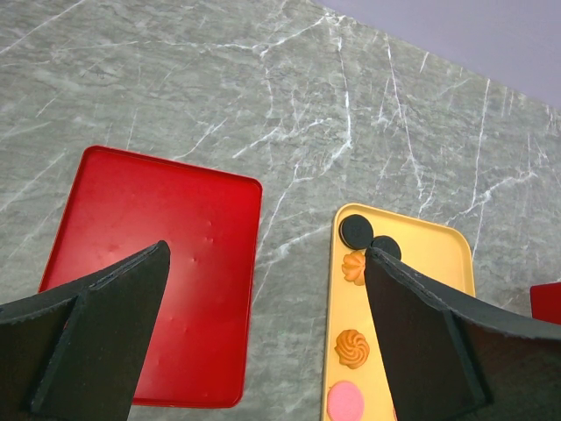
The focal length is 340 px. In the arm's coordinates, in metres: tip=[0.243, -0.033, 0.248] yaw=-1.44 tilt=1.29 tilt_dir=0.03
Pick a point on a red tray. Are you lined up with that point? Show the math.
Red tray: pixel (131, 201)
Spot straight below the gripper: (195, 309)
Offset right in the image ≈ -0.080 m
Offset up in the image ≈ 0.109 m
Image right, in the arm's axes = (cos(yaw), sin(yaw)) = (cos(-1.44), sin(-1.44)) = (0.130, -0.991)
Image up, in the arm's axes = (-sin(yaw), cos(yaw)) = (0.991, 0.130)
Move = offset right × image right + offset up × image up = -0.080 × (0.130, -0.991) + 0.109 × (0.991, 0.130) = (0.098, 0.093) m
New position = tip + move = (0.243, -0.033) + (0.098, 0.093) = (0.341, 0.060) m
Length of the move = √(0.098² + 0.093²) = 0.135 m
Lined up (within 0.02 m)? 0.135 ≥ 0.02, so no
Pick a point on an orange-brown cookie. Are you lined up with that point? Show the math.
Orange-brown cookie: pixel (353, 350)
Spot straight below the gripper: (195, 309)
Offset right in the image ≈ 0.178 m
Offset up in the image ≈ -0.036 m
Image right, in the arm's axes = (cos(yaw), sin(yaw)) = (cos(-1.44), sin(-1.44)) = (0.130, -0.991)
Image up, in the arm's axes = (-sin(yaw), cos(yaw)) = (0.991, 0.130)
Move = offset right × image right + offset up × image up = 0.178 × (0.130, -0.991) + (-0.036) × (0.991, 0.130) = (-0.013, -0.181) m
New position = tip + move = (0.243, -0.033) + (-0.013, -0.181) = (0.230, -0.214) m
Length of the move = √((-0.013)² + (-0.181)²) = 0.181 m
Lined up (within 0.02 m)? 0.181 ≥ 0.02, so no
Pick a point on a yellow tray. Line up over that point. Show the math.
Yellow tray: pixel (435, 249)
Spot straight below the gripper: (195, 309)
Offset right in the image ≈ 0.322 m
Offset up in the image ≈ 0.099 m
Image right, in the arm's axes = (cos(yaw), sin(yaw)) = (cos(-1.44), sin(-1.44)) = (0.130, -0.991)
Image up, in the arm's axes = (-sin(yaw), cos(yaw)) = (0.991, 0.130)
Move = offset right × image right + offset up × image up = 0.322 × (0.130, -0.991) + 0.099 × (0.991, 0.130) = (0.140, -0.306) m
New position = tip + move = (0.243, -0.033) + (0.140, -0.306) = (0.383, -0.339) m
Length of the move = √(0.140² + (-0.306)²) = 0.337 m
Lined up before moving (within 0.02 m)? 0.337 ≥ 0.02, so no
